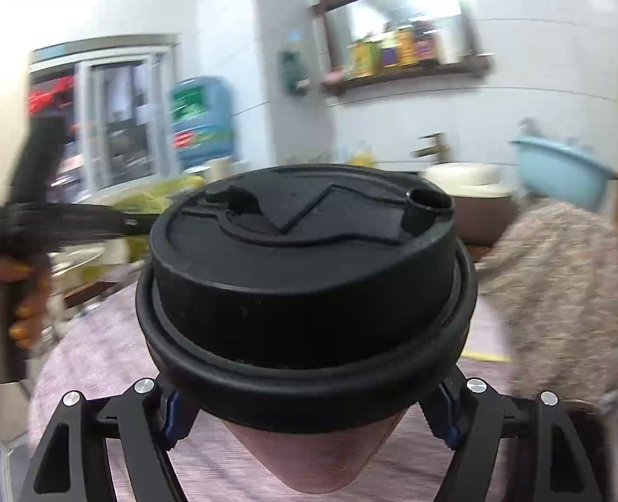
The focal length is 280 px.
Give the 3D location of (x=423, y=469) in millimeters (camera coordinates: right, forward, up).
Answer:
(91, 158, -174)

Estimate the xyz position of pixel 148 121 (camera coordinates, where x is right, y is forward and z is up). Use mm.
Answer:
(-832, 1165, 674)

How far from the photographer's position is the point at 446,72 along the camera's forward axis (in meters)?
0.824

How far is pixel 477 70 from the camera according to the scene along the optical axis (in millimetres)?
744

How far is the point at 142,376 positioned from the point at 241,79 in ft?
3.870

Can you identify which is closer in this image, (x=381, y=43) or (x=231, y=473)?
(x=231, y=473)

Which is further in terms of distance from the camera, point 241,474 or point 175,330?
point 241,474

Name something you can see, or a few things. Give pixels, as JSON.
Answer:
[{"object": "black lid", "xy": [305, 280]}]

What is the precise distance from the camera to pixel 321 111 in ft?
4.026

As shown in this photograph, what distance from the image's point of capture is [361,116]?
1.179m

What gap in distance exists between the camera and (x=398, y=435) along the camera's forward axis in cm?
19.8

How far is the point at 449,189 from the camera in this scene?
23.15 inches

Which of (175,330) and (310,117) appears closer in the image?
(175,330)

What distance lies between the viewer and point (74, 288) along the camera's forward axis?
610mm

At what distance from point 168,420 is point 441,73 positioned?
3.974ft

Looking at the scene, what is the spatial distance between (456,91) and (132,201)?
3.739ft

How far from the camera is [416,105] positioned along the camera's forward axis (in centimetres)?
99.1

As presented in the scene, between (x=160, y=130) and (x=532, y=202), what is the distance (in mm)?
1539
